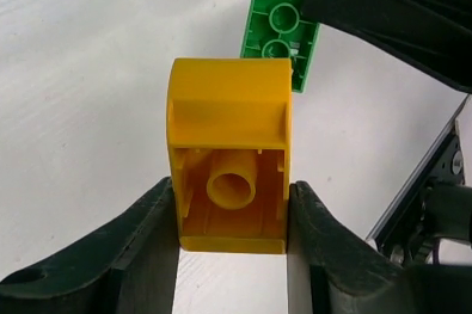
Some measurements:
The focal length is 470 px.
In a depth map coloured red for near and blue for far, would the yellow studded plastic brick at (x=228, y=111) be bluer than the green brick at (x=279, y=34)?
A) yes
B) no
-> B
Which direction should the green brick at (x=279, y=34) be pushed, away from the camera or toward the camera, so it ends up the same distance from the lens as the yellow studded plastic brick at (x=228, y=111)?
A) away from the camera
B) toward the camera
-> B
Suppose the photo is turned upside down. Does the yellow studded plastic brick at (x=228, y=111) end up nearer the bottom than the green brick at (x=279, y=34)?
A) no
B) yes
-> A
